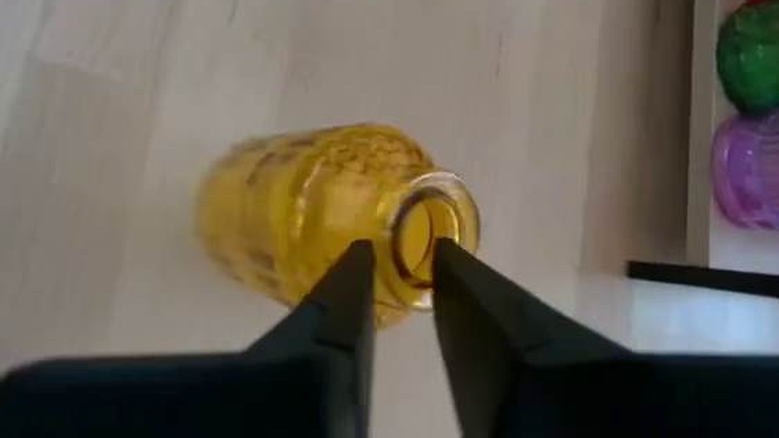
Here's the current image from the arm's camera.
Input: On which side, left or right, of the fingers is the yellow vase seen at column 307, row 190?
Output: left
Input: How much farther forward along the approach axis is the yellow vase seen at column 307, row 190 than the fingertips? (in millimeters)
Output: 20 millimeters from the fingertips.
